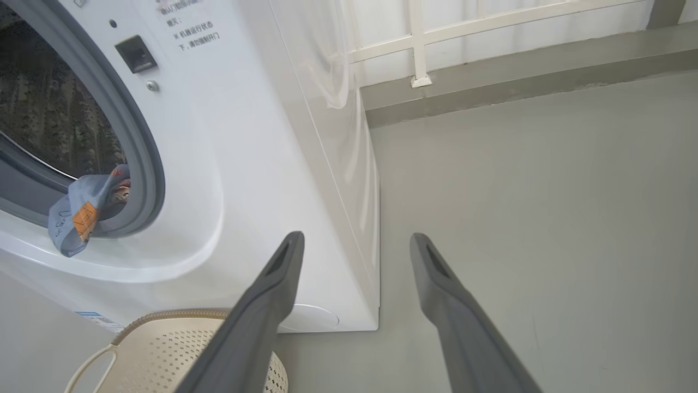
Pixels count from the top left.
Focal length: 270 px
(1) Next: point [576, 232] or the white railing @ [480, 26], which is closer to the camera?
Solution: Point [576, 232], it seems.
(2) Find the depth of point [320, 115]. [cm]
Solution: Maybe 26.7 cm.
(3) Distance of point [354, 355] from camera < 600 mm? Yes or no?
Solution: yes
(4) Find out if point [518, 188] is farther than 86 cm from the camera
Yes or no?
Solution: no
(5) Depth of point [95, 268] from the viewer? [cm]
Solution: Around 37.8 cm.
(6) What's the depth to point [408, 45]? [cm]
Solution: Around 87.9 cm.
